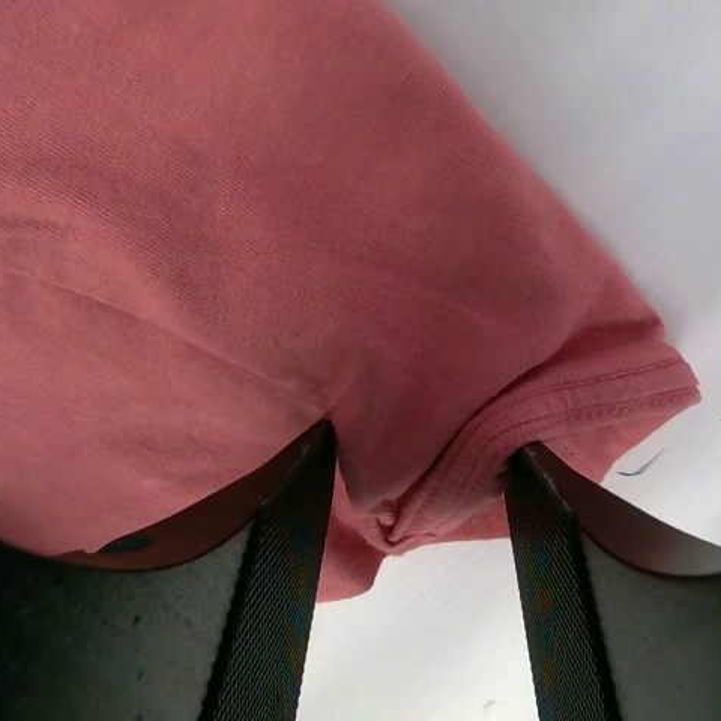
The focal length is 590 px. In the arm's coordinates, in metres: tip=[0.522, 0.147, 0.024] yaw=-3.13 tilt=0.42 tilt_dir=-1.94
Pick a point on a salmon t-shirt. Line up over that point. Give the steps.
Salmon t-shirt: at (238, 224)
Where the gripper would land: (414, 431)
Offset right in the image ≈ -0.036 m
Offset up in the image ≈ 0.055 m
Image right, in the arm's axes = (cos(yaw), sin(yaw)) = (cos(-3.13), sin(-3.13)) = (-1.000, -0.012)
Image up, in the arm's axes = (-sin(yaw), cos(yaw)) = (0.012, -1.000)
Move = offset right × image right + offset up × image up = -0.036 × (-1.000, -0.012) + 0.055 × (0.012, -1.000) = (0.037, -0.055) m
New position = tip + move = (0.522, 0.147) + (0.037, -0.055) = (0.559, 0.092) m
Distance to move = √(0.037² + (-0.055)²) = 0.066 m
Already lined up (within 0.02 m)? 0.066 ≥ 0.02, so no
